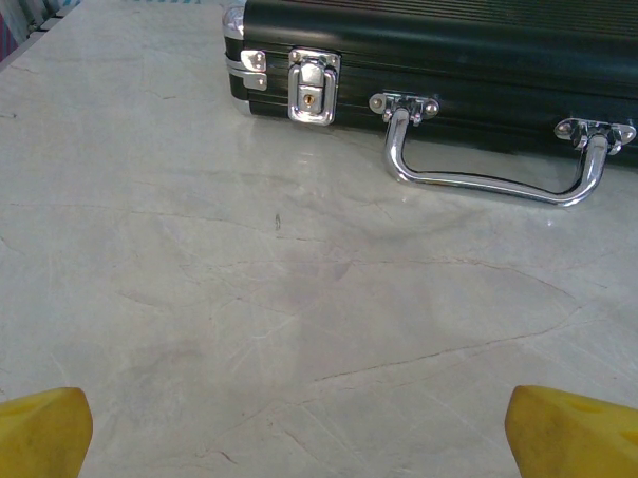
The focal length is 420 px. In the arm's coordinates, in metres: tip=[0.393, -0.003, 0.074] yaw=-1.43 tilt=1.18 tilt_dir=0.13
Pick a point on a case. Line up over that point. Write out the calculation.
Case: pixel (536, 74)
Where the gripper would land: (292, 475)
Offset right in the picture ≈ 0.113 m
Offset up in the picture ≈ 0.155 m
Picture right, in the arm's axes = (cos(yaw), sin(yaw)) = (cos(-1.43), sin(-1.43)) = (0.140, -0.990)
Picture up, in the arm's axes = (-sin(yaw), cos(yaw)) = (0.990, 0.140)
Move = offset right · picture right + offset up · picture up = 0.113 · (0.140, -0.990) + 0.155 · (0.990, 0.140) = (0.169, -0.090) m
New position = tip + move = (0.393, -0.003) + (0.169, -0.090) = (0.562, -0.093) m
Distance to move = √(0.169² + (-0.090)²) = 0.191 m
Lined up already (within 0.02 m)? 0.191 ≥ 0.02, so no
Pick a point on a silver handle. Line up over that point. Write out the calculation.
Silver handle: pixel (589, 169)
Where the gripper would land: (292, 475)
Offset right in the picture ≈ 0.144 m
Offset up in the picture ≈ 0.127 m
Picture right, in the arm's axes = (cos(yaw), sin(yaw)) = (cos(-1.43), sin(-1.43)) = (0.140, -0.990)
Picture up, in the arm's axes = (-sin(yaw), cos(yaw)) = (0.990, 0.140)
Move = offset right · picture right + offset up · picture up = 0.144 · (0.140, -0.990) + 0.127 · (0.990, 0.140) = (0.146, -0.125) m
New position = tip + move = (0.393, -0.003) + (0.146, -0.125) = (0.539, -0.128) m
Distance to move = √(0.146² + (-0.125)²) = 0.192 m
Lined up already (within 0.02 m)? 0.192 ≥ 0.02, so no
